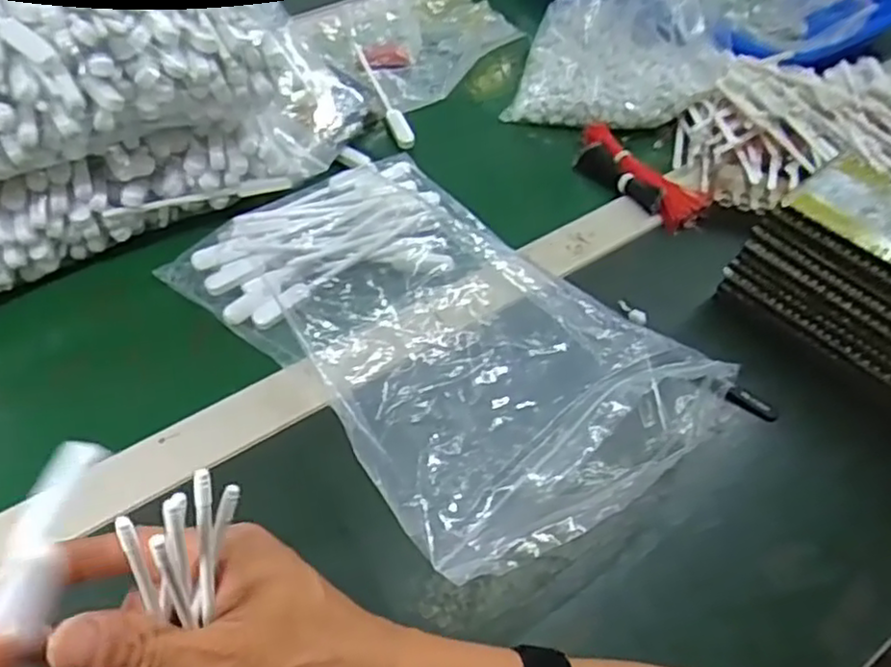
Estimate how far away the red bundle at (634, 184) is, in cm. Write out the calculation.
Endpoints: (582, 134), (700, 216)
Real size ≈ 12.1 cm
Size in the image = √((700 − 582)² + (216 − 134)²) = 144 px
Focal length ≈ 720 px
Distance from the camera = focal length × real size / size in the image = 720 × 12.1 / 144 = 60.5 cm
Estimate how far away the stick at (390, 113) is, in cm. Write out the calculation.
Endpoints: (358, 45), (409, 149)
Real size ≈ 10.7 cm
Size in the image = √((409 − 358)² + (149 − 45)²) = 116 px
Distance from the camera = focal length × real size / size in the image = 720 × 10.7 / 116 = 66.4 cm
